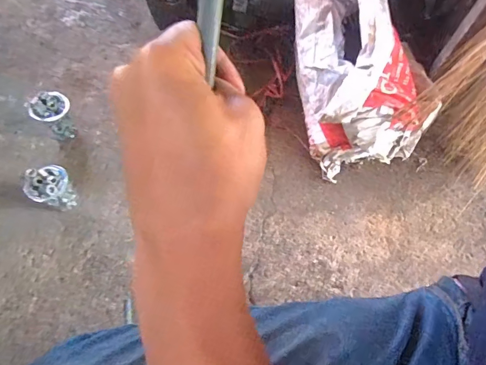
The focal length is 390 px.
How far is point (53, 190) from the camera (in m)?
0.733
